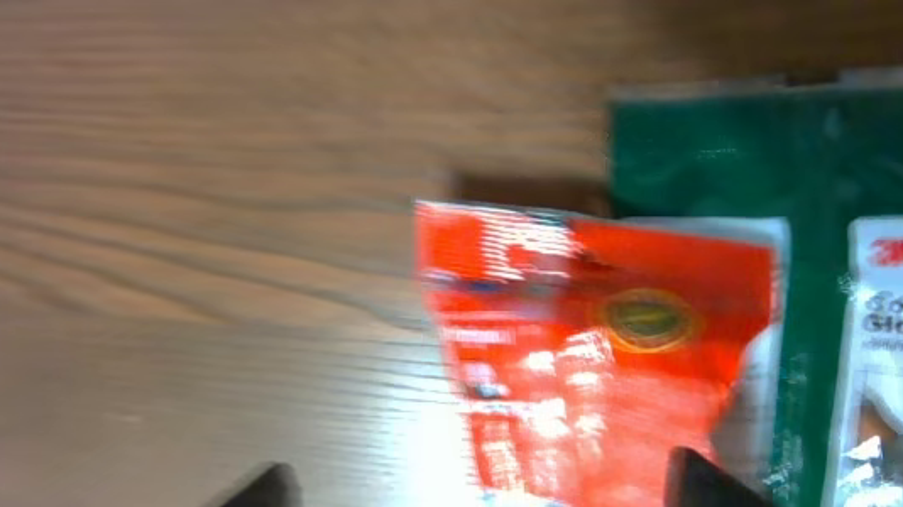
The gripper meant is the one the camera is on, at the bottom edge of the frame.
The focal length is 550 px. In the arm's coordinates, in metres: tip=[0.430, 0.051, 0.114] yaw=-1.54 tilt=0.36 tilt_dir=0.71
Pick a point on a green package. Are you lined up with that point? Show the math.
Green package: at (814, 305)
Going straight down, the gripper lands at: (531, 372)
Offset right in the image: about 0.088 m
Offset up in the image: about 0.020 m
Image right, in the arm's axes = (cos(yaw), sin(yaw)) = (cos(-1.54), sin(-1.54)) = (0.031, -1.000)
Image up, in the arm's axes = (-sin(yaw), cos(yaw)) = (1.000, 0.031)
Move = offset right * image right + offset up * image up = 0.088 * (0.031, -1.000) + 0.020 * (1.000, 0.031) = (0.023, -0.087) m
Goal = tip + move = (0.430, 0.051) + (0.023, -0.087) = (0.453, -0.036) m
Distance to move = sqrt(0.023^2 + (-0.087)^2) = 0.090 m
Lined up (within 0.02 m)? 0.090 >= 0.02, so no
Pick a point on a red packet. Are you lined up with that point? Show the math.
Red packet: at (592, 372)
Going straight down, the gripper lands at: (531, 372)
Offset right in the image: about 0.019 m
Offset up in the image: about 0.002 m
Image right, in the arm's axes = (cos(yaw), sin(yaw)) = (cos(-1.54), sin(-1.54)) = (0.031, -1.000)
Image up, in the arm's axes = (-sin(yaw), cos(yaw)) = (1.000, 0.031)
Move = offset right * image right + offset up * image up = 0.019 * (0.031, -1.000) + 0.002 * (1.000, 0.031) = (0.003, -0.019) m
Goal = tip + move = (0.430, 0.051) + (0.003, -0.019) = (0.433, 0.032) m
Distance to move = sqrt(0.003^2 + (-0.019)^2) = 0.019 m
Lined up (within 0.02 m)? 0.019 < 0.02, so yes
